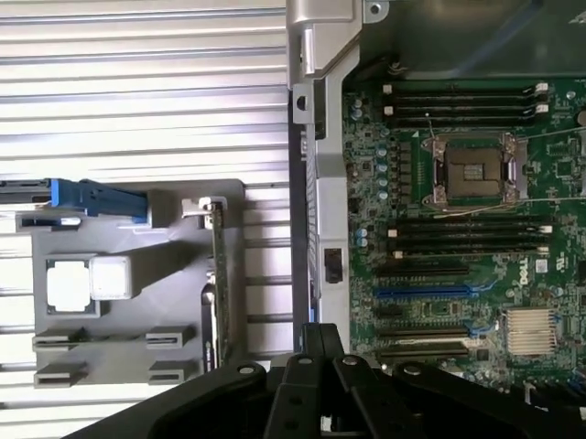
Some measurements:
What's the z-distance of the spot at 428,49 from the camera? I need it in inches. 11.6
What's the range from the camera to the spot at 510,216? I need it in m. 0.348
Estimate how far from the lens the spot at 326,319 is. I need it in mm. 201
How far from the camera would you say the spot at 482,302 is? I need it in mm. 353
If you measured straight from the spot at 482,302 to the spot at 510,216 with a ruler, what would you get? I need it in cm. 8.8
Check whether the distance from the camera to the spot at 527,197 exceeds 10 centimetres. Yes.
